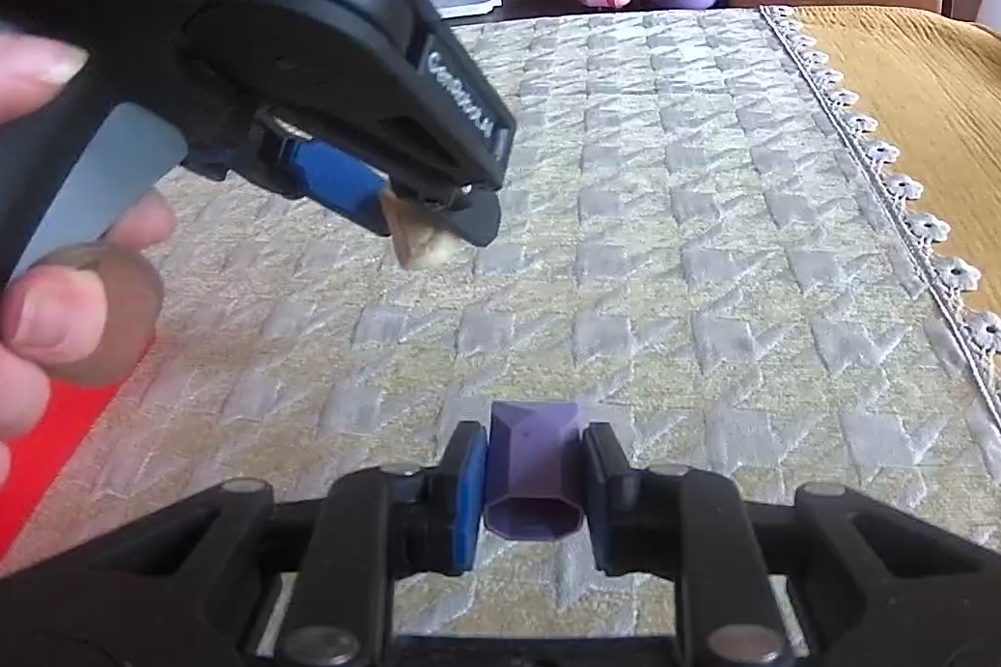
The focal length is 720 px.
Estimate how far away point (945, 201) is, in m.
0.304
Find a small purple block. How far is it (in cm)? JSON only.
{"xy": [532, 498], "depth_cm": 11.8}
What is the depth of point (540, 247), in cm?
31.3
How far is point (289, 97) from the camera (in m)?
0.138
